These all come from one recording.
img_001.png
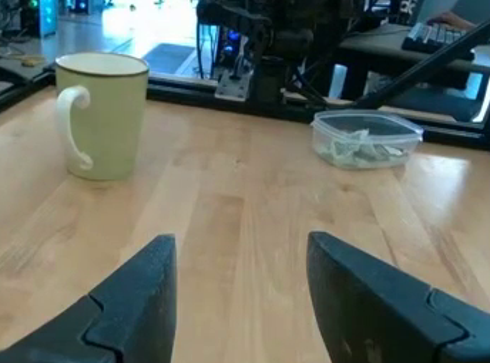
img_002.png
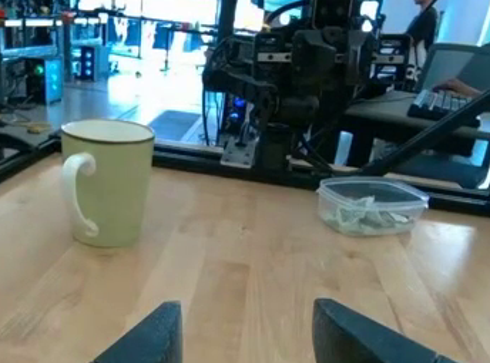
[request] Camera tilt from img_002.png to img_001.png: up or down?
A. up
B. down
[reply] B. down
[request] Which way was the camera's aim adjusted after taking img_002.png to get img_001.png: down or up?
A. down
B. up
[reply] A. down
